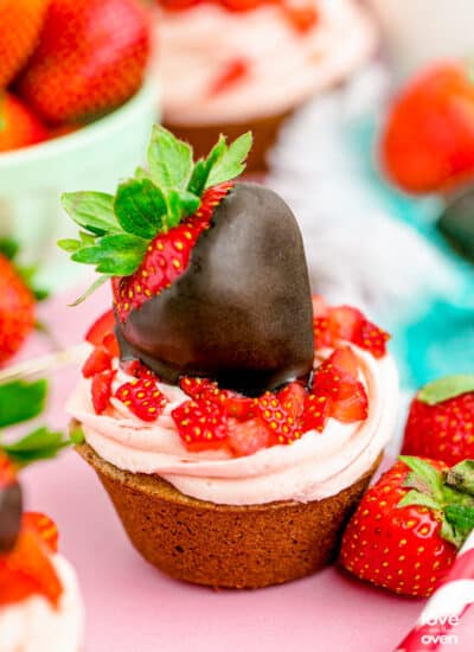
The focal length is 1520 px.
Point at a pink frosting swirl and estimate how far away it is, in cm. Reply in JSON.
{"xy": [257, 468], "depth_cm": 30.1}
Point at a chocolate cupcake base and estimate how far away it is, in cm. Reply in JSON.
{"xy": [226, 529], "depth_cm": 31.4}
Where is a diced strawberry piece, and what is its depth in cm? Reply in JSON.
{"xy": [200, 424], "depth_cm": 29.9}
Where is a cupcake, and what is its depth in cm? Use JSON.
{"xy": [222, 376], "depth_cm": 30.6}
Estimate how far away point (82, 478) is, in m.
0.361
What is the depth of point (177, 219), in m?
0.293
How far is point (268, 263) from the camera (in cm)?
29.7
